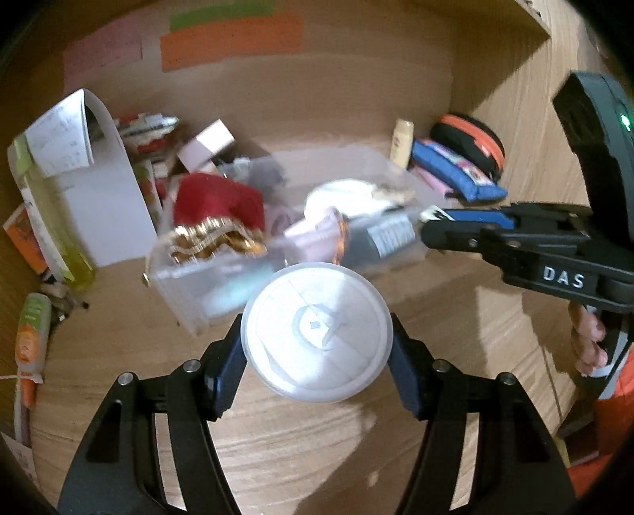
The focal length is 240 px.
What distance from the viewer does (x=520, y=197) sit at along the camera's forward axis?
30.7 centimetres

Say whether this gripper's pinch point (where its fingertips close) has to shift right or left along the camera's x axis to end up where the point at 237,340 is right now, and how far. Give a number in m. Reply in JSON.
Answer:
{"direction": "left", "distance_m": 0.033}

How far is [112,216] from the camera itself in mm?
205

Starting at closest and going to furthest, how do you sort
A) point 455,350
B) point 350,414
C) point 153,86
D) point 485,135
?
point 350,414 → point 455,350 → point 153,86 → point 485,135

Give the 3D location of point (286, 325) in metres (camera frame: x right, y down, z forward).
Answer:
(-0.013, 0.027, 0.095)

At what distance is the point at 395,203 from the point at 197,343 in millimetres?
220

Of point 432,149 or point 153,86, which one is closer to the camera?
point 153,86

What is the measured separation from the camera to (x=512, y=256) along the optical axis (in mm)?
81

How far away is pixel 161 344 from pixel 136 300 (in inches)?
2.80

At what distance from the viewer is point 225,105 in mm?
286

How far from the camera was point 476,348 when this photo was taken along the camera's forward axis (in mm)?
175

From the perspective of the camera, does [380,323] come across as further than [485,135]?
No

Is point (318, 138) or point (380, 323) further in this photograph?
point (318, 138)

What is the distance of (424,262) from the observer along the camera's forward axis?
25.4 cm

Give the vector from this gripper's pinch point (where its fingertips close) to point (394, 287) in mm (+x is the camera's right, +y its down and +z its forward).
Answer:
(74, -6, 97)

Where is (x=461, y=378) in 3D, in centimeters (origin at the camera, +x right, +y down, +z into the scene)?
(4.8, 4.0, 6.4)

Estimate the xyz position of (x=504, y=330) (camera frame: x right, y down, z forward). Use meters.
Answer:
(0.187, 0.073, 0.184)

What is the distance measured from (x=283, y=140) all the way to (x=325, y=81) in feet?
0.394

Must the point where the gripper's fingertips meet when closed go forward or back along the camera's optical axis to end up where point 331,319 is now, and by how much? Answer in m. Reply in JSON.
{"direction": "back", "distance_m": 0.032}

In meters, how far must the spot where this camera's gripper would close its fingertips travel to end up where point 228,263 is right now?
0.069

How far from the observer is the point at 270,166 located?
0.906 feet

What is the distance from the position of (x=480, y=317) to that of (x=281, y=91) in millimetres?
390

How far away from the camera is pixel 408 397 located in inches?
2.83

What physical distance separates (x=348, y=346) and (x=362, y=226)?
0.107 m

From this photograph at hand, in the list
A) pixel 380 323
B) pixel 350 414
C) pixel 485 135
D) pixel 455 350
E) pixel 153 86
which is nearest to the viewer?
pixel 380 323

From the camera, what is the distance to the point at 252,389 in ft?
0.510

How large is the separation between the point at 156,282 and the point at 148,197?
0.533ft
